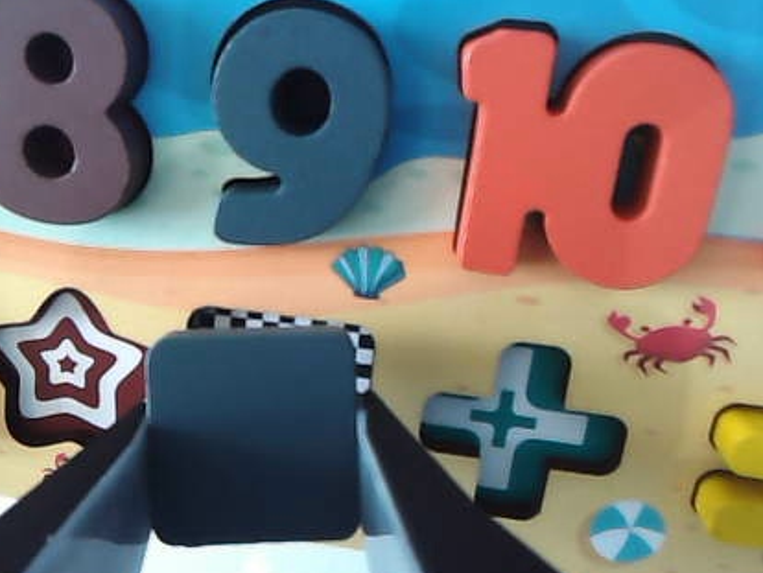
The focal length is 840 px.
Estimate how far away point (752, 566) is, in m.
0.149
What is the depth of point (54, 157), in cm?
13.5
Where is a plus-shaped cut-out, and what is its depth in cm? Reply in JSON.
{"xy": [522, 432], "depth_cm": 14.9}
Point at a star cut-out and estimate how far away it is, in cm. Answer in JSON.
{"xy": [70, 376], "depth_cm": 15.6}
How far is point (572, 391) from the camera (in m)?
0.141
